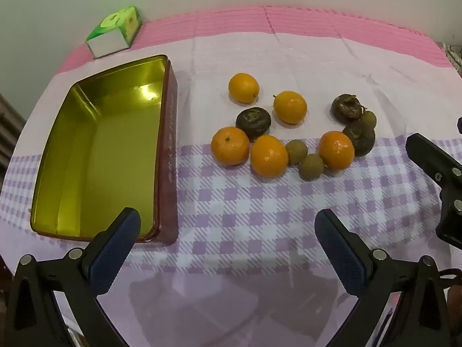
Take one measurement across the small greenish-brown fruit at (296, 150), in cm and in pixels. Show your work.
True size ~ 2.4 cm
Edges: (295, 139), (299, 163)
Apparent size = sqrt((299 - 295)**2 + (163 - 139)**2) = 24 px
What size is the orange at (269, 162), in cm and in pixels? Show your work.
True size ~ 4.0 cm
Edges: (269, 135), (269, 177)
Apparent size = 177 - 135 = 42 px
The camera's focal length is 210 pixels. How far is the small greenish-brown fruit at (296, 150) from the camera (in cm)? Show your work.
Distance from the camera = focal length * true size / apparent size = 210 * 2.4 / 24 = 21.0 cm
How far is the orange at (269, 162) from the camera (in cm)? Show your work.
Distance from the camera = focal length * true size / apparent size = 210 * 4.0 / 42 = 20.0 cm
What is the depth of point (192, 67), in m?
0.308
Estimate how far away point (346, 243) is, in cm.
7.0
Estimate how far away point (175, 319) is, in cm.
13.8
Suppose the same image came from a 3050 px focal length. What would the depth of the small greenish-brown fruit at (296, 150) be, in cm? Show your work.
Distance from the camera = focal length * true size / apparent size = 3050 * 2.4 / 24 = 305.0 cm
